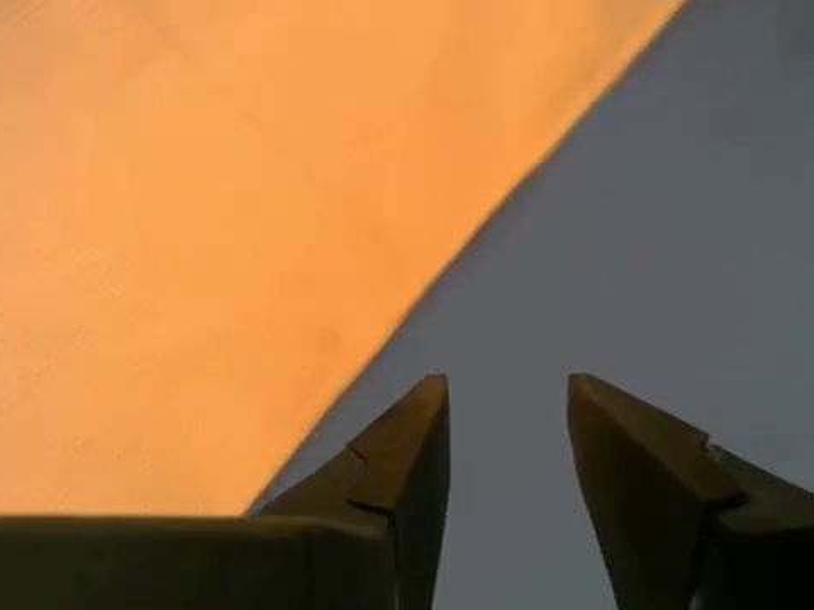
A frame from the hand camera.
To be in line with the soft orange-yellow towel at (211, 170), the fingertips should slide 12 cm to the left.
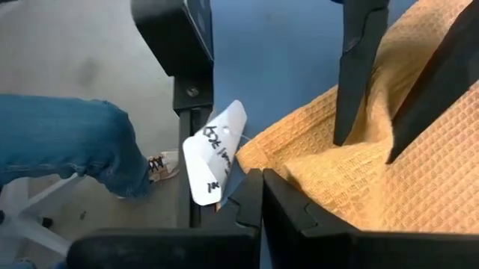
To be in line with the cloth at (412, 195), the fingertips should slide 6 cm to the right.
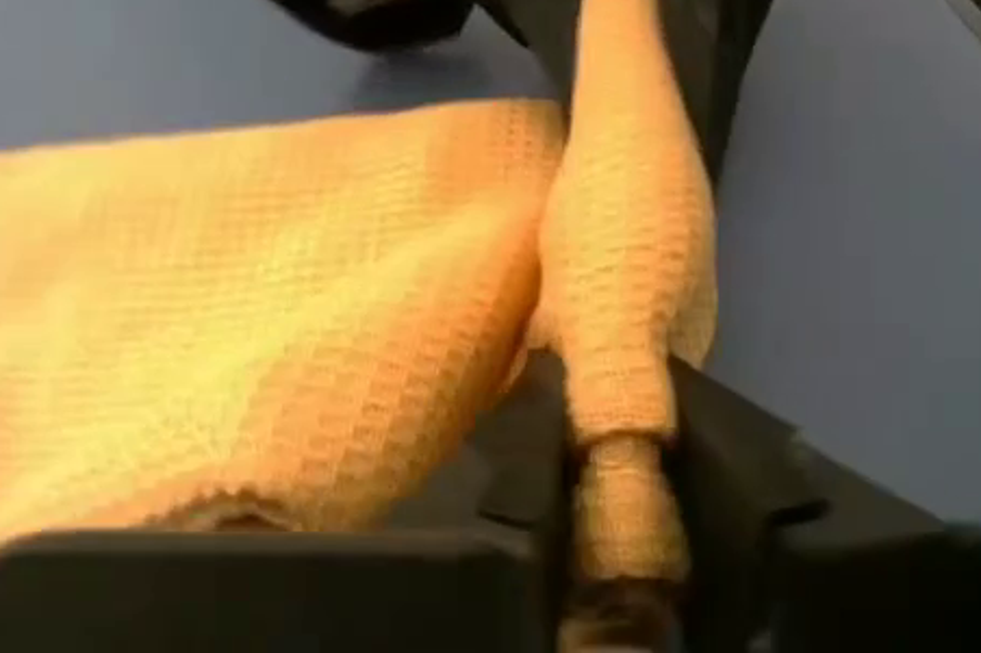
To be in line with the cloth at (187, 330), the fingertips should slide 9 cm to the left.
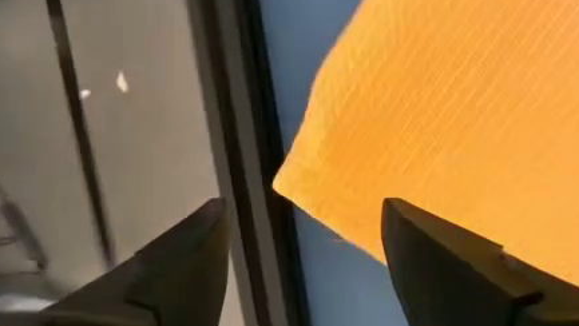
To be in line with the soft orange-yellow towel at (506, 103), the fingertips should slide 6 cm to the right.
